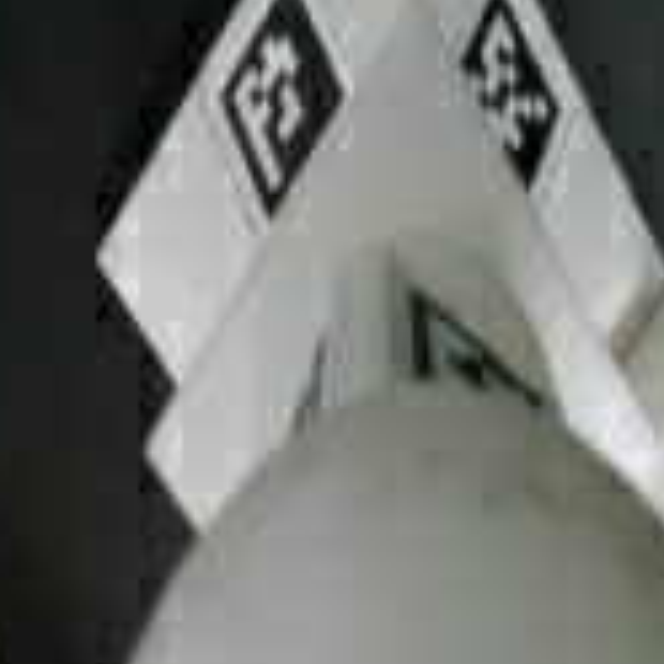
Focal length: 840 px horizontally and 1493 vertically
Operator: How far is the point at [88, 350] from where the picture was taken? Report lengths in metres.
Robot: approx. 0.189 metres
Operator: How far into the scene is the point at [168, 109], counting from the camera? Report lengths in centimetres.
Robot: approx. 17.9 centimetres
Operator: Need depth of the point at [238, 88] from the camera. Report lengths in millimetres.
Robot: approx. 165 millimetres
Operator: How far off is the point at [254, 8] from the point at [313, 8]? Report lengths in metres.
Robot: approx. 0.014 metres
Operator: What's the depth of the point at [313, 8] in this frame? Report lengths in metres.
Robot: approx. 0.159 metres
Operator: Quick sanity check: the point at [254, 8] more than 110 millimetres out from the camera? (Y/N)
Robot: Y
